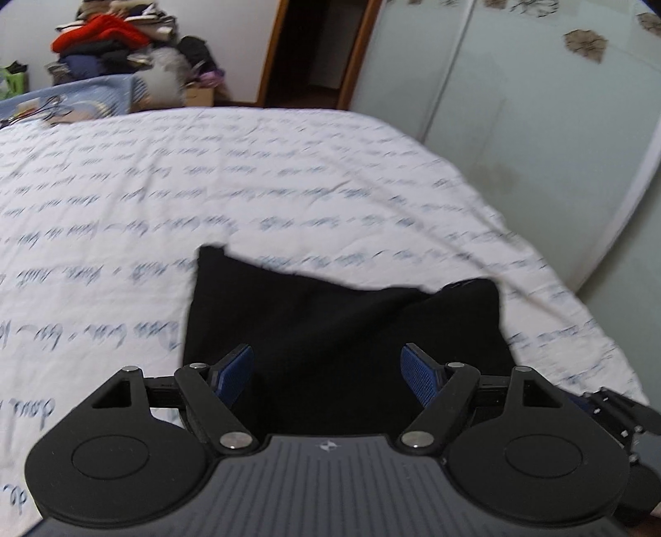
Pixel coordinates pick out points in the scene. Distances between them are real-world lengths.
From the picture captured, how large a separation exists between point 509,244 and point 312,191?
0.990ft

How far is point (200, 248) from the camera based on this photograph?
0.843ft

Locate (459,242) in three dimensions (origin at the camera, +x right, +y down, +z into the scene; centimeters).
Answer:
(17.1, -4.6, 38.9)

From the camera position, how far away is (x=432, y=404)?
0.07 meters

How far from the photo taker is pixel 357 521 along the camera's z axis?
4.0 cm

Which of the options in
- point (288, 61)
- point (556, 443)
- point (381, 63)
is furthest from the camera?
point (288, 61)

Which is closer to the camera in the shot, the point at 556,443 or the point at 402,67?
the point at 556,443

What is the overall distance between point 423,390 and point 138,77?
1.43m

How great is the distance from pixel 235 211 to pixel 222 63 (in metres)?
2.64

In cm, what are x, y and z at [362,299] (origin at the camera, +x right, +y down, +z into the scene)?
(2.5, 1.8, 24.9)

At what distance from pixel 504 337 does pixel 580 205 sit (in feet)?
1.78

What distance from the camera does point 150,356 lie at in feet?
0.62

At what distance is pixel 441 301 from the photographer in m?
0.26

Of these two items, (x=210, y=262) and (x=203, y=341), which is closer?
(x=203, y=341)

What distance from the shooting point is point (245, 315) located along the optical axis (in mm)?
221

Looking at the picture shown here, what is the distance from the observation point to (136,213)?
0.29 metres

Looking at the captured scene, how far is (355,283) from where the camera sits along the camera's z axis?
0.29 m

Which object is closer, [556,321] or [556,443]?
[556,443]

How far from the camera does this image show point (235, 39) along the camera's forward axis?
2.00 m

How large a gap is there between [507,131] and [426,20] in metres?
0.72

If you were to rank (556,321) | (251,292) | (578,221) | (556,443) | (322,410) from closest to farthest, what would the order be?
(556,443)
(322,410)
(251,292)
(556,321)
(578,221)

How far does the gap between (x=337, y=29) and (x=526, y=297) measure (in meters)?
4.38

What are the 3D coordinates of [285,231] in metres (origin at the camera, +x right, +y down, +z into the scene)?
(-0.049, -0.048, 0.330)
